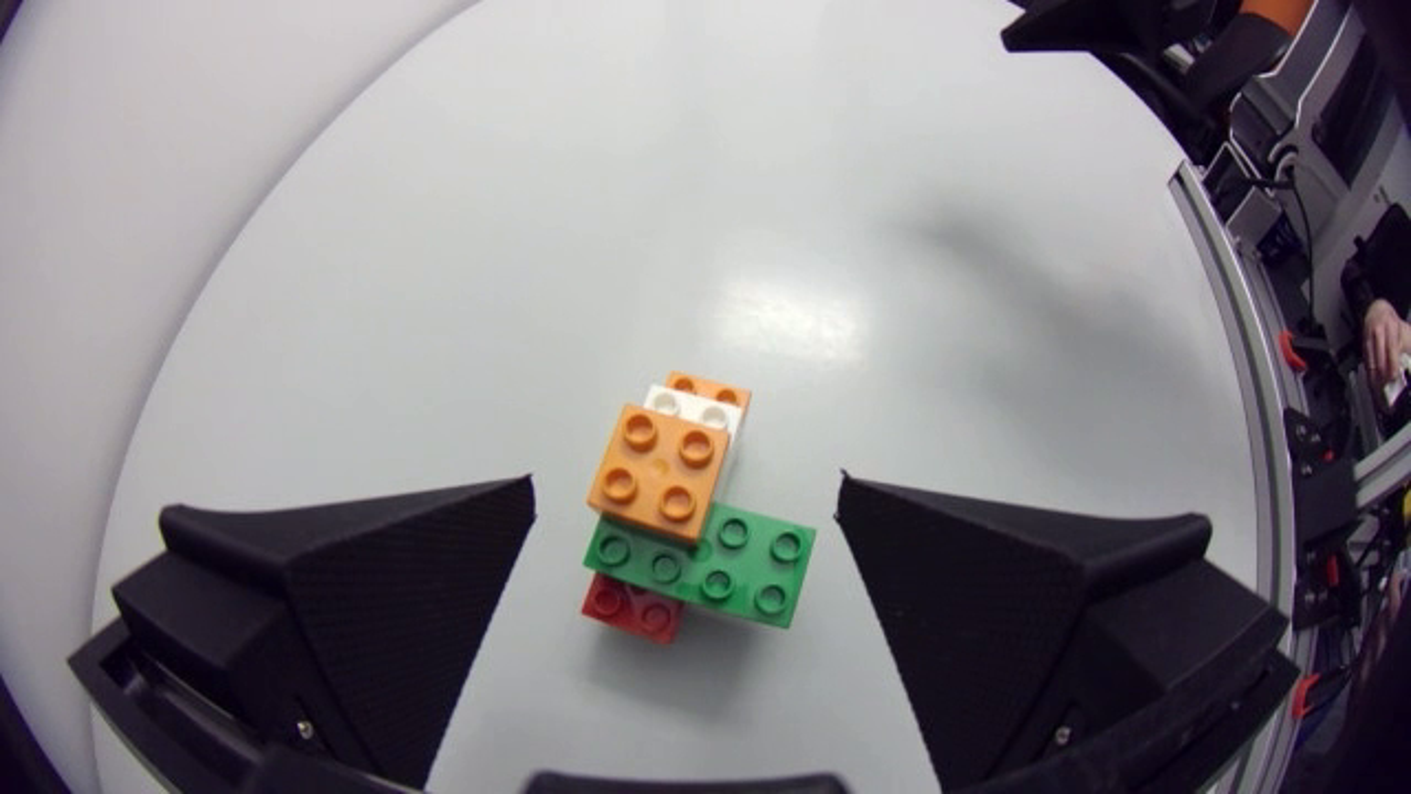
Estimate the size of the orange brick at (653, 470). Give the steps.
True size ≈ 3.0 cm
Endpoints: (605, 455), (713, 489)
Apparent size = √((713 - 605)² + (489 - 455)²) = 113 px
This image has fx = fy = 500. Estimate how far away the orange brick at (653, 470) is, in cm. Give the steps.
Distance from the camera = focal length × true size / apparent size = 500 × 3.0 / 113 = 13.3 cm
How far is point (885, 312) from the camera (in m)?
0.241
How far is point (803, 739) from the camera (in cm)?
14.9
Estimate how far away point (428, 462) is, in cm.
21.4
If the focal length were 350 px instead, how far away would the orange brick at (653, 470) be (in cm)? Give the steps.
Distance from the camera = focal length × true size / apparent size = 350 × 3.0 / 113 = 9.3 cm
